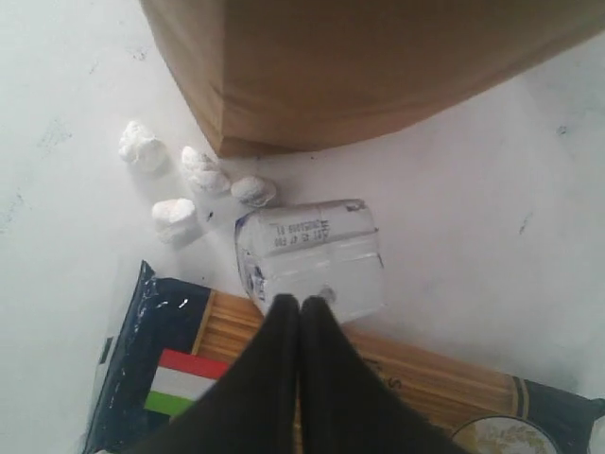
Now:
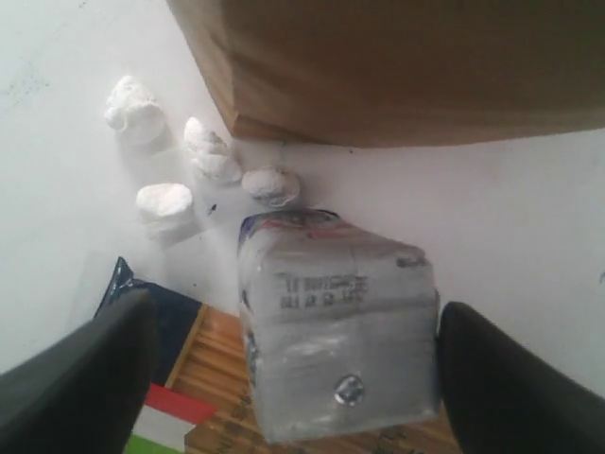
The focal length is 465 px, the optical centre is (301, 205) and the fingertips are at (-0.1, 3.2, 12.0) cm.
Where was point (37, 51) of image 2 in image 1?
[60, 111]
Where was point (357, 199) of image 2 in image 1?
[322, 192]
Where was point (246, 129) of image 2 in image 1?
[229, 149]
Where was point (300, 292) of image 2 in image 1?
[286, 234]
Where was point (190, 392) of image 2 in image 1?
[212, 357]
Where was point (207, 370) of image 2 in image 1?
[223, 338]
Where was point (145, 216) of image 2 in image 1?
[160, 224]
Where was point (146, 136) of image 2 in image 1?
[153, 164]
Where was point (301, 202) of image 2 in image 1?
[278, 202]
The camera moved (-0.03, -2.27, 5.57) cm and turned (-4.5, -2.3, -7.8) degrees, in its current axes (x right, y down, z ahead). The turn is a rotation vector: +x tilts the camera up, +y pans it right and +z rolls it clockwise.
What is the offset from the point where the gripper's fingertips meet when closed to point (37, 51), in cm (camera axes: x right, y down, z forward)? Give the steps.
Match in image 1: (60, 111)
Lens distortion: small
Without the rotation = (60, 111) rotated by (4.5, 2.3, 7.8) degrees = (96, 44)
Parallax in x = 96 - 37 = 59 px
Pixels from centre = 96 - 301 = -205 px
Depth = (focal length * move right - pixels from centre * move ahead) / parallax = (465 * (-0.03) - (-205) * 5.57) / 59 = (-13.95 - (-1141.85)) / 59 = 1127.9 / 59 = 19.1 cm
Right of the camera = (x - centre x) * depth / focal length = (37 - 301) * 19.1 / 465 = -10.8 cm
Down from the camera = (y - centre y) * depth / focal length = (51 - 205) * 19.1 / 465 = -6.3 cm
Offset = (right, down, depth) - fingertips = (-10.8, -6.3, 19.1) - (-0.1, 3.2, 12.0) = (-10.7, -9.5, 7.1) cm
If I closed now, would that point be between the fingertips? no
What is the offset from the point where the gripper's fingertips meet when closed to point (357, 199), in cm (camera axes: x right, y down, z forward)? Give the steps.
Match in image 1: (322, 192)
Lens distortion: small
Without the rotation = (322, 192) rotated by (4.5, 2.3, 7.8) degrees = (345, 160)
Parallax in y = 160 - 199 = -39 px
Pixels from centre = 160 - 205 = -45 px
Depth = (focal length * move down - pixels from centre * move ahead) / parallax = (465 * (-2.27) - (-45) * 5.57) / (-39) = (-1055.55 - (-250.65)) / (-39) = -804.9 / (-39) = 20.6 cm
Right of the camera = (x - centre x) * depth / focal length = (357 - 301) * 20.6 / 465 = 2.5 cm
Down from the camera = (y - centre y) * depth / focal length = (199 - 205) * 20.6 / 465 = -0.3 cm
Offset = (right, down, depth) - fingertips = (2.5, -0.3, 20.6) - (-0.1, 3.2, 12.0) = (2.6, -3.5, 8.6) cm
If I closed now, would that point be between the fingertips? no
